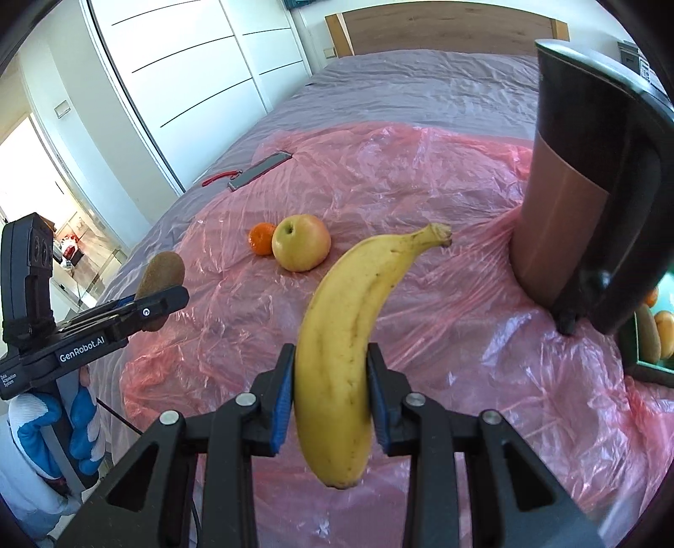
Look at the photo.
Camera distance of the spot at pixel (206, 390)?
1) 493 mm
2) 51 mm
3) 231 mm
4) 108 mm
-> 3) 231 mm
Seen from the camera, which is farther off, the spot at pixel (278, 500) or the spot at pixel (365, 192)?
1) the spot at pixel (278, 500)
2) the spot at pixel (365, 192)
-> 2) the spot at pixel (365, 192)
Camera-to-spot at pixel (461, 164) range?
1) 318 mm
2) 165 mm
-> 1) 318 mm
